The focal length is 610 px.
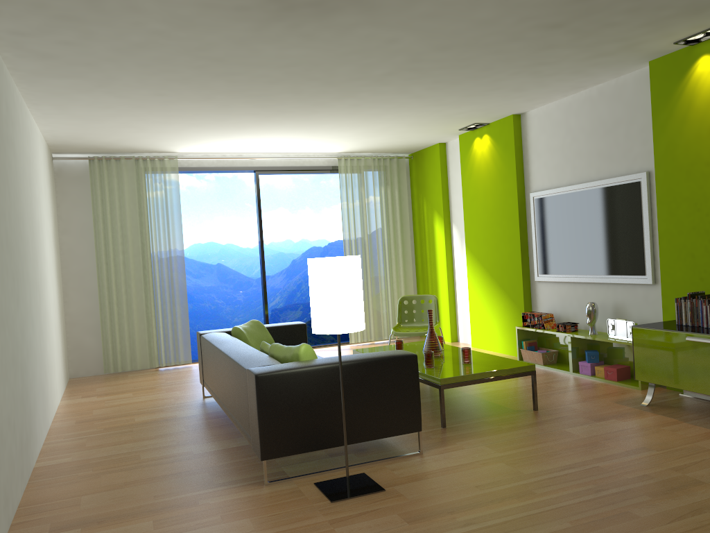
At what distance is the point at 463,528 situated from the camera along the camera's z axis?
274 cm

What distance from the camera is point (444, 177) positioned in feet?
26.6

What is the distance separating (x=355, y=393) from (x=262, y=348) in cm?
106

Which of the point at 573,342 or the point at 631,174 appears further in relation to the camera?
the point at 573,342

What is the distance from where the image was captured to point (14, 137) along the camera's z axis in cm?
423

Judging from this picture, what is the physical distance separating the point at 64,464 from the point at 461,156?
18.0ft

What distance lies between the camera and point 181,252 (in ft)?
24.9

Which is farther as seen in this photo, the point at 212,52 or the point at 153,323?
the point at 153,323

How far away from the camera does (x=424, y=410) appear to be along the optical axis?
479 cm

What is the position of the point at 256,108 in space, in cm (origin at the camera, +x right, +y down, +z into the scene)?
(-90, -144, 563)

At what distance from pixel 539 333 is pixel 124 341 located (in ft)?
15.7

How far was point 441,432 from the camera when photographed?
419 cm

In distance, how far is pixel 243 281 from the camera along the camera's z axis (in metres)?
14.2

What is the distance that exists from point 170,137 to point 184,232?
290 inches

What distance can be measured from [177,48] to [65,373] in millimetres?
4367

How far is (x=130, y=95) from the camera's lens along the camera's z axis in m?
4.93

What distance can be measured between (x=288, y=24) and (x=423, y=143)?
15.0ft

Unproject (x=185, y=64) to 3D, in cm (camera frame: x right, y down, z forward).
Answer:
(-118, -140, 427)

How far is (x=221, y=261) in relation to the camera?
14063 millimetres

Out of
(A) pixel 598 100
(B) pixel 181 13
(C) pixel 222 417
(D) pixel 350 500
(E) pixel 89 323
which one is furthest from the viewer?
(E) pixel 89 323

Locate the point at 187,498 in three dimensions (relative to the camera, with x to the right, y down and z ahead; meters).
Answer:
(-0.90, 1.25, 3.30)

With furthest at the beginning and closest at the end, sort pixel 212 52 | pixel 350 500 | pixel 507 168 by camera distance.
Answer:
1. pixel 507 168
2. pixel 212 52
3. pixel 350 500

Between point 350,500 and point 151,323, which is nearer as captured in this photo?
point 350,500
